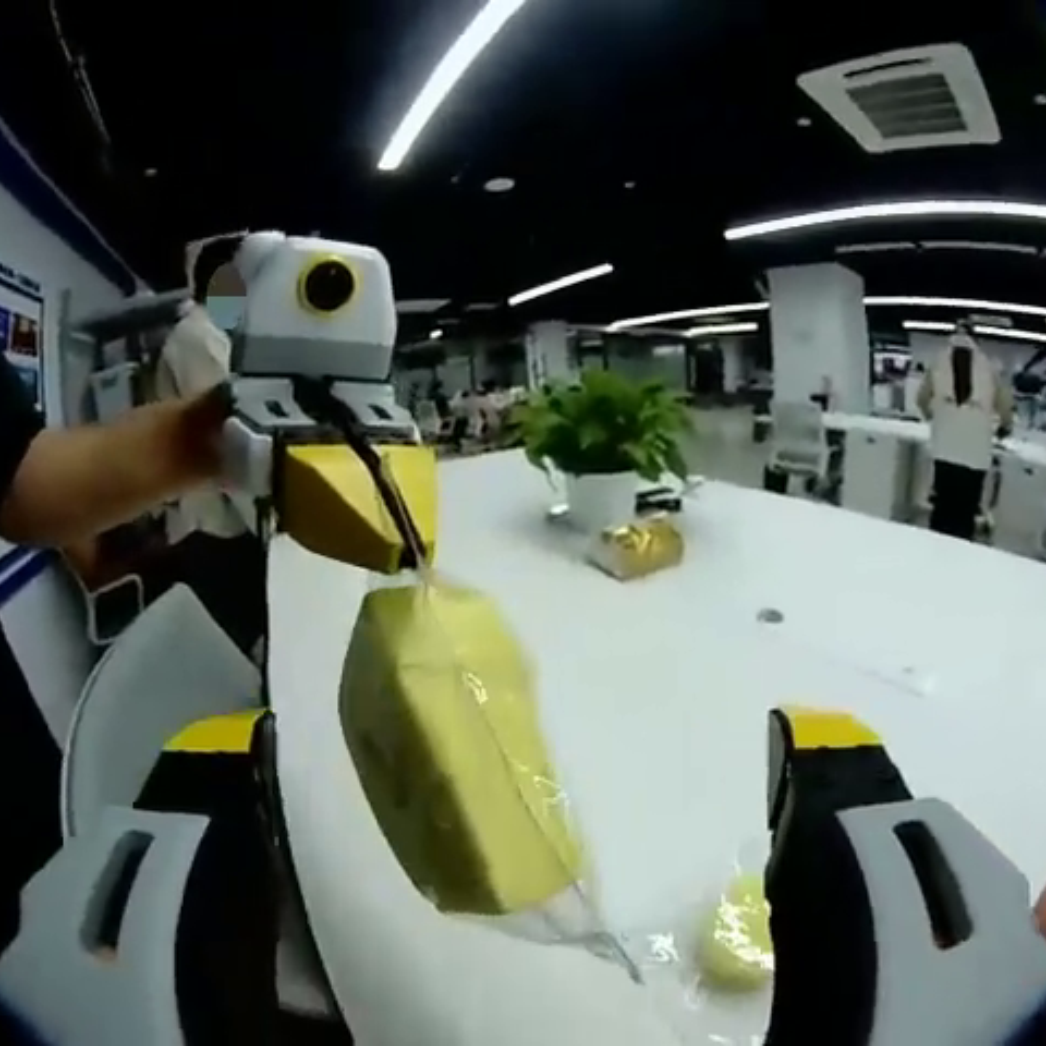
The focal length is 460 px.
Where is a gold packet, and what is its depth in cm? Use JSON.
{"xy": [635, 550], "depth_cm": 69.9}
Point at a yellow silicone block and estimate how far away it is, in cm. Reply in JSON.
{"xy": [441, 728], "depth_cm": 9.1}
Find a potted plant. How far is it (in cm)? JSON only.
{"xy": [611, 430], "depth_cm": 81.3}
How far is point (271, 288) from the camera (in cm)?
15.7
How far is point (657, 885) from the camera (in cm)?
22.5
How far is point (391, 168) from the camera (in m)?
2.246
